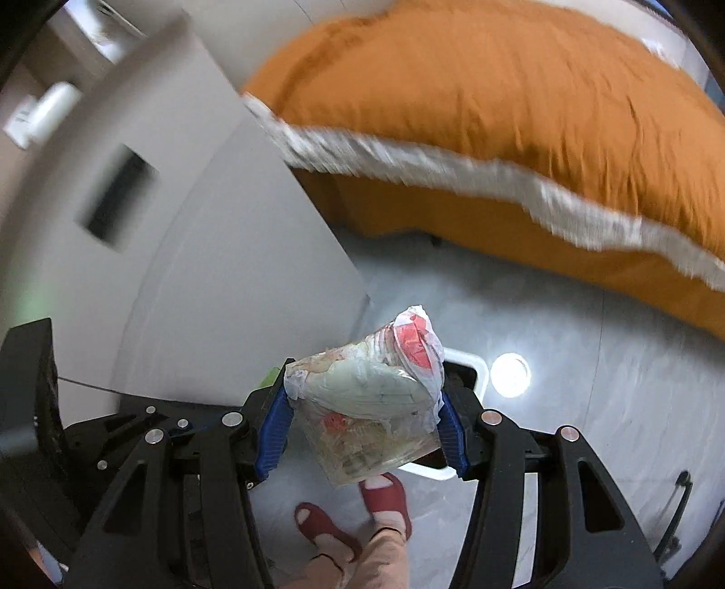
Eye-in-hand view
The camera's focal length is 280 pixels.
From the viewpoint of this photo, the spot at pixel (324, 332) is 559 millimeters away.
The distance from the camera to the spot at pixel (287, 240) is 380 millimeters.
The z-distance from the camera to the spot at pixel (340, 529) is 585 millimeters.
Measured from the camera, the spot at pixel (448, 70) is 349 millimeters away.
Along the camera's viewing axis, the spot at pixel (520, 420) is 575 millimeters out.
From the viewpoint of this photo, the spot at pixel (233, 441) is 66 millimeters away.
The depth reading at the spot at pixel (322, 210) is 735 millimeters.
